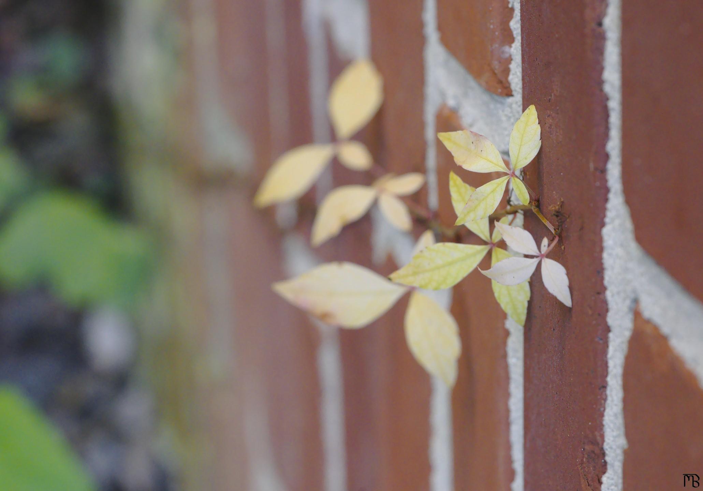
[request] Edge to edge, how wide is the green-tinged leaf at (341,294)? No need to be exact.
[reply] Probably around 2 centimetres.
[request] What's the z-distance of the green-tinged leaf at (341,294) from the camera? No need to be exact.
[reply] Maybe 29 centimetres.
[request] From the image, estimate how long the green-tinged leaf at (341,294) really is. No need to be exact.
[reply] around 4 centimetres
